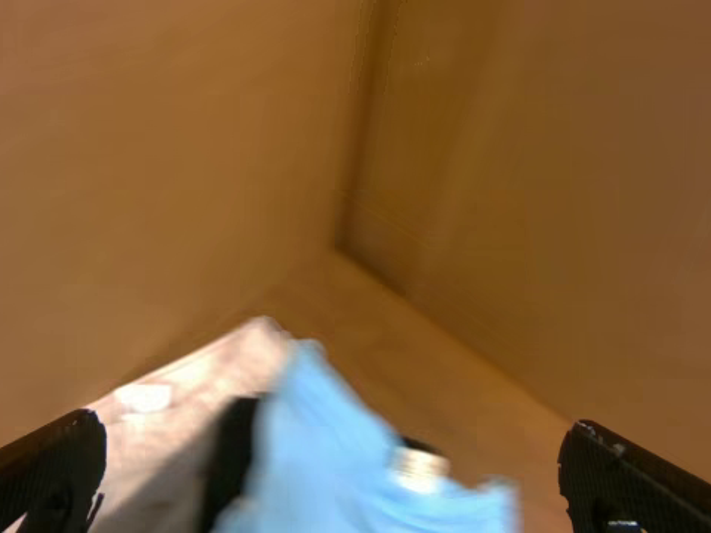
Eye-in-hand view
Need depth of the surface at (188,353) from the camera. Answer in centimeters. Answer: around 43.7 centimetres
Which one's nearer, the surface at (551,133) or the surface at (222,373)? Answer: the surface at (551,133)
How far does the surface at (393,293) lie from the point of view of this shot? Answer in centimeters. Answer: around 55.9 centimetres
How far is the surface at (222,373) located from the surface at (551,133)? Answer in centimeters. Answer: around 32.2 centimetres
